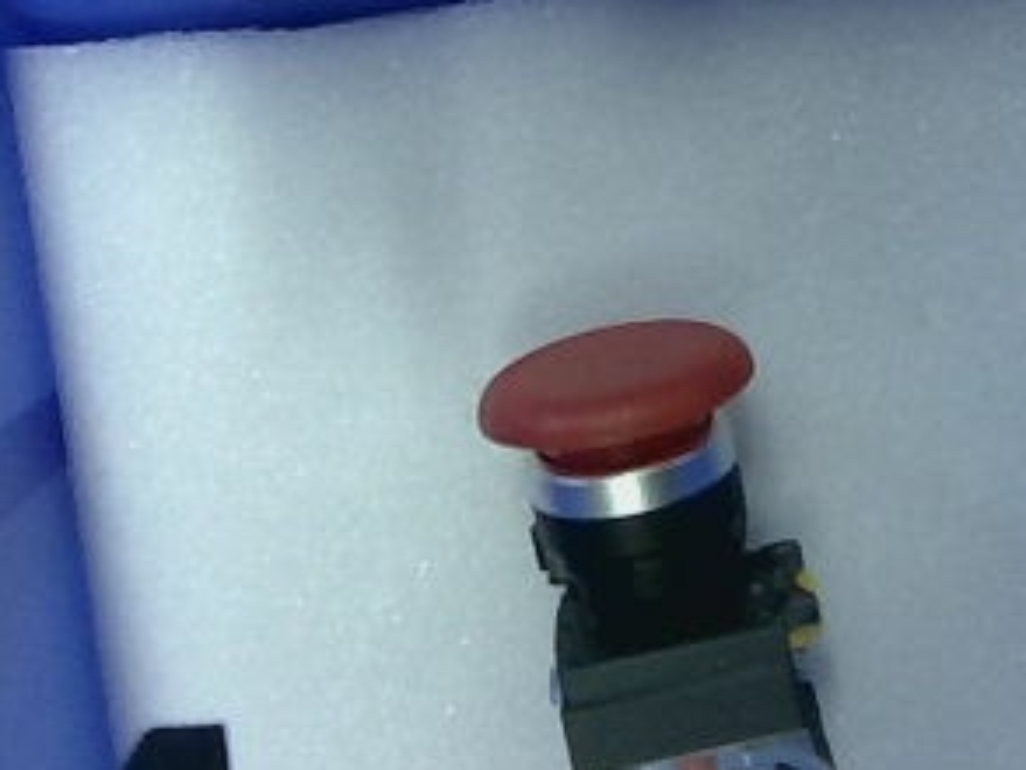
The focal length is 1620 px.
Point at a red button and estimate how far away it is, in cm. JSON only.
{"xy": [618, 397], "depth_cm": 21.0}
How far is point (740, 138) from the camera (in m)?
0.238
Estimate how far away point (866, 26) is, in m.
0.235
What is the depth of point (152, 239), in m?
0.240
